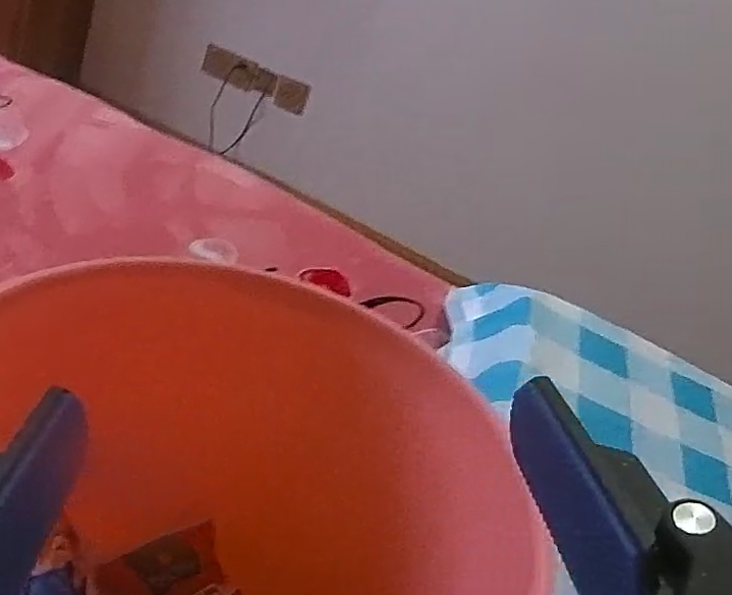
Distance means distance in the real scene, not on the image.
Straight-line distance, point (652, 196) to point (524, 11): 0.56 meters.
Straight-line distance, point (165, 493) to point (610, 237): 1.48 meters.
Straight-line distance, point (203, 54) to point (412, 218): 0.78 meters.
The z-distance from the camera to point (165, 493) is 0.29 meters.
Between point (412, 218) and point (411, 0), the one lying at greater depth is point (412, 218).
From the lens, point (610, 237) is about 1.55 meters away.
